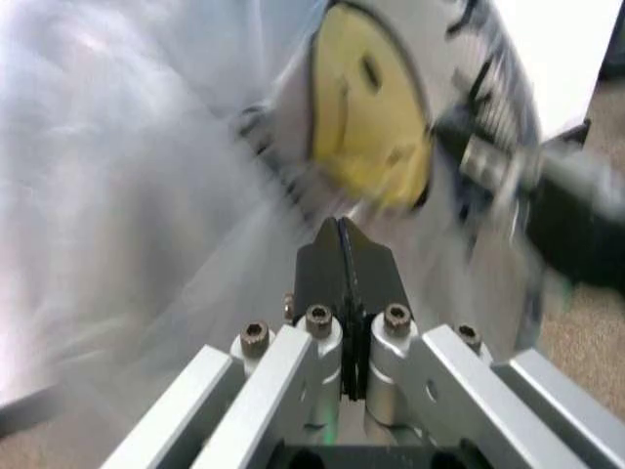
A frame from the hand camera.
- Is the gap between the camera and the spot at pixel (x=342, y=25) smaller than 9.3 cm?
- no
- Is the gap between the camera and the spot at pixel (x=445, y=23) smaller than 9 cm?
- no
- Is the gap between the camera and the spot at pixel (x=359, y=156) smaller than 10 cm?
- no
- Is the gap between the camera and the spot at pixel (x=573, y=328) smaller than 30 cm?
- no
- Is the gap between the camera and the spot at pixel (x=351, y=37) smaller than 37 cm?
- yes
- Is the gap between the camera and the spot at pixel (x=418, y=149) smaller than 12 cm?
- no
